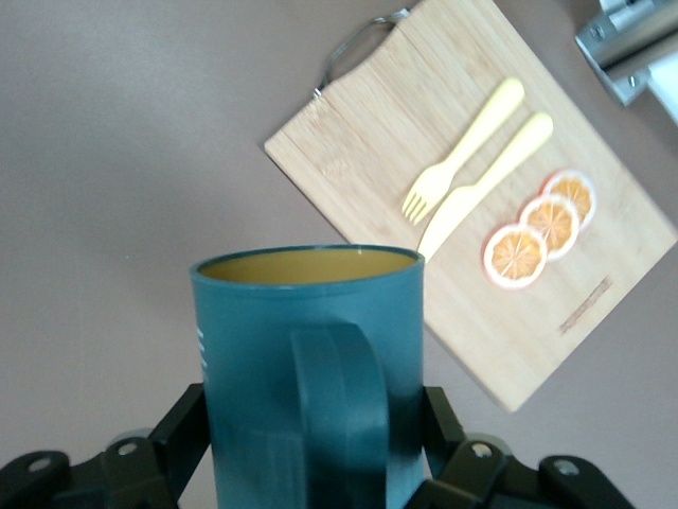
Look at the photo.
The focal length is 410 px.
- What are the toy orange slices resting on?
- The wooden cutting board
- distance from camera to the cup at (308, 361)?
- 10.1 cm
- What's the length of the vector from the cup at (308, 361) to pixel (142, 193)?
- 29.2 cm
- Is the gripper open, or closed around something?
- Closed around the mug
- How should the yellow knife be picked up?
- Grasp it across the middle of its handle and lift it straight up, without bumping the fork beside it.
